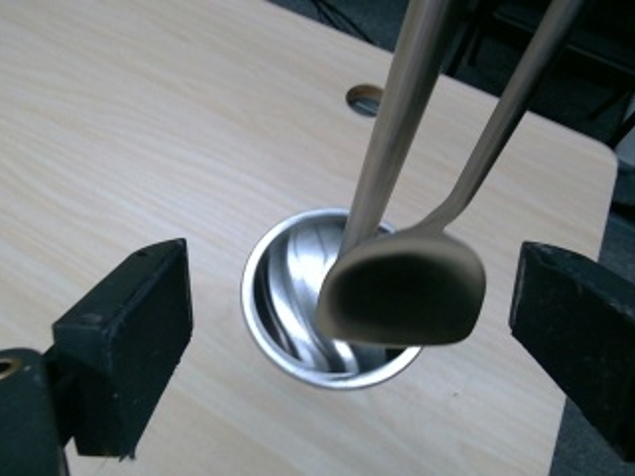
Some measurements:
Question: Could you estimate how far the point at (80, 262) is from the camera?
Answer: 32.5 cm

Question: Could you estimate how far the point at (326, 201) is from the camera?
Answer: 37.4 cm

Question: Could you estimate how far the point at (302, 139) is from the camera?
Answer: 40.8 cm

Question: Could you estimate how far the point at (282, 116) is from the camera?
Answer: 42.1 cm

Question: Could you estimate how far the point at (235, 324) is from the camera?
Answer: 31.2 cm

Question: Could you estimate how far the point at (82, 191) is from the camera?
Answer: 35.6 cm

